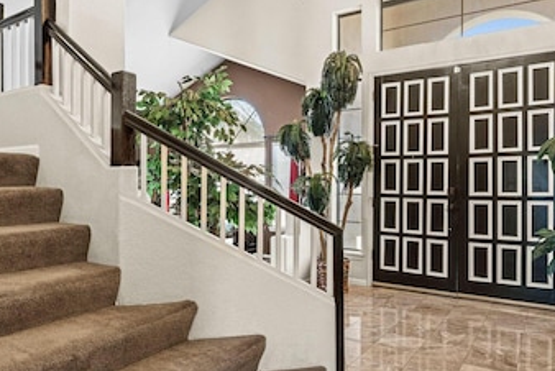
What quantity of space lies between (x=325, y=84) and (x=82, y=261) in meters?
2.99

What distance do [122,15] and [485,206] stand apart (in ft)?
12.2

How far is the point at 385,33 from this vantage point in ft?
17.8

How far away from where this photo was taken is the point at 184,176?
2.34 m

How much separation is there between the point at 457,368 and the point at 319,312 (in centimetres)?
111

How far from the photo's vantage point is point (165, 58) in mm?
6585

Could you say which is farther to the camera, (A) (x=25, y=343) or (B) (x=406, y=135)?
(B) (x=406, y=135)

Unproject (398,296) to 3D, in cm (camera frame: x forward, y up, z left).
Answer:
(496, -114, -125)

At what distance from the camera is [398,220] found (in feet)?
17.2

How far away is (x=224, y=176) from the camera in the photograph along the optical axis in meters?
2.48

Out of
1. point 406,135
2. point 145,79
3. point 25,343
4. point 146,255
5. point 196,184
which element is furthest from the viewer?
point 145,79

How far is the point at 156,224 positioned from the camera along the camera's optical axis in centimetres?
251

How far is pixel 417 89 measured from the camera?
16.8 feet

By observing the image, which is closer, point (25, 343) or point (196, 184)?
point (25, 343)

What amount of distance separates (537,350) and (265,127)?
476 cm

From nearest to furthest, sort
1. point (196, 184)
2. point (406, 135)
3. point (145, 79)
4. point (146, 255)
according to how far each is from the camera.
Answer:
1. point (146, 255)
2. point (196, 184)
3. point (406, 135)
4. point (145, 79)

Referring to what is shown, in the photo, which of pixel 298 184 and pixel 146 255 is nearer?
pixel 146 255

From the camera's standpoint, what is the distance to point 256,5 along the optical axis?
607 cm

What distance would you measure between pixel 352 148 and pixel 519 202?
5.47ft

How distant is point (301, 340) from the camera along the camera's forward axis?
255 centimetres

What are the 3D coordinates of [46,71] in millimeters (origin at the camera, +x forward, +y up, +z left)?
(3080, 731, 1475)

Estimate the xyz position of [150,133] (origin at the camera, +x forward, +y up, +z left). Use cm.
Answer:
(245, 26, 65)

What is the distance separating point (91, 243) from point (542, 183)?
3971 millimetres
